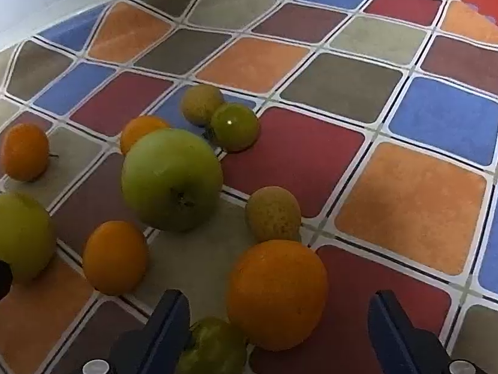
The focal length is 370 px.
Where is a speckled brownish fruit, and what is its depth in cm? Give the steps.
Pixel: (273, 213)
Endpoints: (245, 215), (300, 212)
Size in pixels = sqrt((300 - 245)^2 + (215 - 212)^2) = 55 px
Physical size: about 2.5 cm
Distance = focal length * physical size / size in pixels = 370 * 2.5 / 55 = 16.8 cm
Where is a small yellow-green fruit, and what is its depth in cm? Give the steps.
Pixel: (201, 103)
Endpoints: (189, 122), (210, 85)
Size in pixels = sqrt((210 - 189)^2 + (122 - 85)^2) = 43 px
Physical size: about 2.6 cm
Distance = focal length * physical size / size in pixels = 370 * 2.6 / 43 = 22.4 cm
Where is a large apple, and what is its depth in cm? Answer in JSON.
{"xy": [171, 180], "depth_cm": 15.6}
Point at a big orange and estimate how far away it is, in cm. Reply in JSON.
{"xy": [278, 294], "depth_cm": 12.4}
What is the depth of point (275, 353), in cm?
14.3
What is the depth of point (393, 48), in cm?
27.0
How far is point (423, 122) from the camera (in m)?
0.216
